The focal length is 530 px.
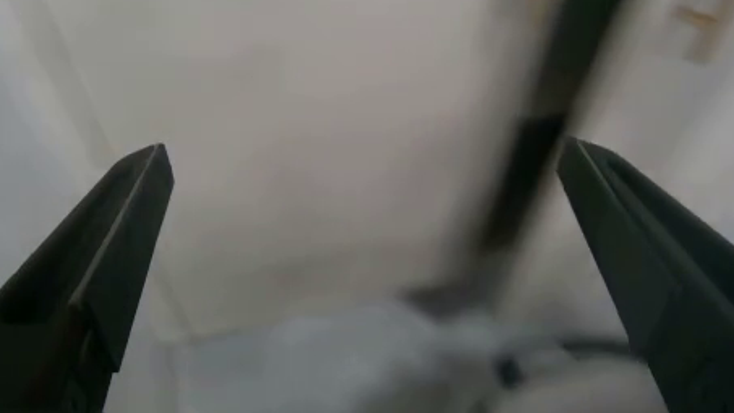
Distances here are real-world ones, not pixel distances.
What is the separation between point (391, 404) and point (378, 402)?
19 millimetres

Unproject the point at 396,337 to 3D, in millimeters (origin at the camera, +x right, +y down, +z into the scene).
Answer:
(45, 208, 856)

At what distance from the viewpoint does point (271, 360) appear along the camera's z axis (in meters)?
0.81

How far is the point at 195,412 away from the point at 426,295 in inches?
15.94

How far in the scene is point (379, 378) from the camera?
819 millimetres

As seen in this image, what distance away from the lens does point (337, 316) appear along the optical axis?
0.87m

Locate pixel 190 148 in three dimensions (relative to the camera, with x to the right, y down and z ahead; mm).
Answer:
(-189, -62, 554)

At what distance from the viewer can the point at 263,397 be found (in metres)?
0.78

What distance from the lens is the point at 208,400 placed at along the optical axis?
30.36 inches

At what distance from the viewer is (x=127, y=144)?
51.9 centimetres

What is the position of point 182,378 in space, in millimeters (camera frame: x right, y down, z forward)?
(-274, 255, 777)

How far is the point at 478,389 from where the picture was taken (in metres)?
0.83

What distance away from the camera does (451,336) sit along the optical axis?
0.87 m

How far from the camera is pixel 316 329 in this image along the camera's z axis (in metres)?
0.85

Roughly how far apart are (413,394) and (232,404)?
270 mm
